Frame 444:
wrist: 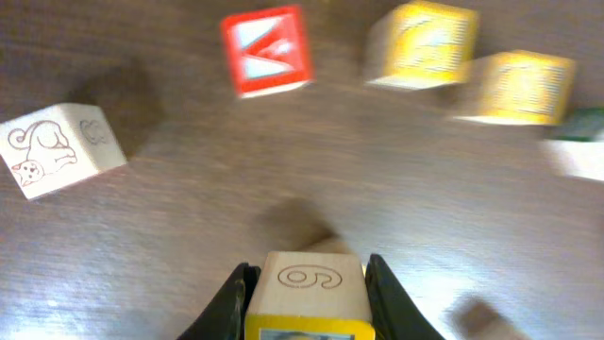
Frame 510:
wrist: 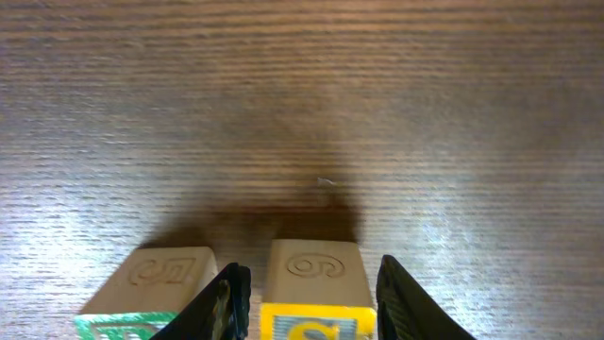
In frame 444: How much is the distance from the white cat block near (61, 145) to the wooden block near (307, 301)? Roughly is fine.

around 0.12 m

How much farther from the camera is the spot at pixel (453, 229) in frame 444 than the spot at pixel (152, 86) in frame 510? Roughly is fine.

0.10 m

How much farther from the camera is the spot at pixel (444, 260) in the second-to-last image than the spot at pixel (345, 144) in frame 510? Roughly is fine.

0.10 m

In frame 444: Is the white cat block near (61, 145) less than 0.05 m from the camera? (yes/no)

no

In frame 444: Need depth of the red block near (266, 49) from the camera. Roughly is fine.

around 0.13 m

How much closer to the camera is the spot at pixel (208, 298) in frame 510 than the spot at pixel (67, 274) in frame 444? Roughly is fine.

0.09 m

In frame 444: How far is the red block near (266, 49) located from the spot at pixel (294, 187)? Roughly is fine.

around 0.08 m

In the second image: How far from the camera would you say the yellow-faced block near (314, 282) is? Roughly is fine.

around 0.08 m

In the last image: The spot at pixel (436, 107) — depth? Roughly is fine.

around 0.09 m

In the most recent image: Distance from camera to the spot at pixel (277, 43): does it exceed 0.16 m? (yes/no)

no

